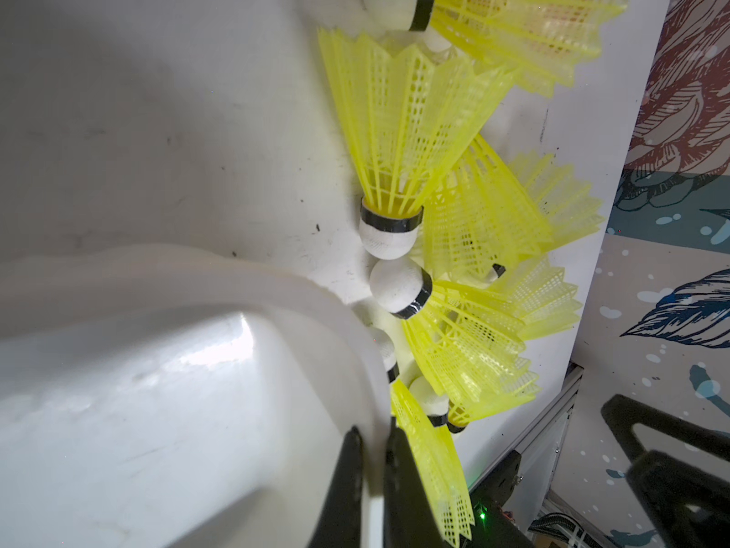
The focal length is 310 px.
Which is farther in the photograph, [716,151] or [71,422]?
[716,151]

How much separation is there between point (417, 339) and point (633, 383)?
1.686 ft

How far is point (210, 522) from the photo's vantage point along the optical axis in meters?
0.130

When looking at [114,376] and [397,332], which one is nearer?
[114,376]

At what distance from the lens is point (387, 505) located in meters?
0.071

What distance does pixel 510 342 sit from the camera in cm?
15.1

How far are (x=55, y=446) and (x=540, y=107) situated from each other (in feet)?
0.932

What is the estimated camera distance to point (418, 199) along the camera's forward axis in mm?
115

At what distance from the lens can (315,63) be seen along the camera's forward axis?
0.347ft

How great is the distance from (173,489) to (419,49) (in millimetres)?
159

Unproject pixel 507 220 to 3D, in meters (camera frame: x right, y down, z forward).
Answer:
(0.062, -0.022, 0.132)

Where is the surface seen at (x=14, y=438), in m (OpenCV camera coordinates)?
(-0.092, 0.041, 0.084)

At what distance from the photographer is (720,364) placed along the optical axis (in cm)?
38.3

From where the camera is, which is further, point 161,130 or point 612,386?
point 612,386

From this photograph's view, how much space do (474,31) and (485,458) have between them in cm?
37.1

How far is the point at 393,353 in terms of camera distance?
5.75 inches

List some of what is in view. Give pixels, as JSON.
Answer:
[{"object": "box wall", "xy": [179, 270]}]

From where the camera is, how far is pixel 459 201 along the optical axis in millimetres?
133
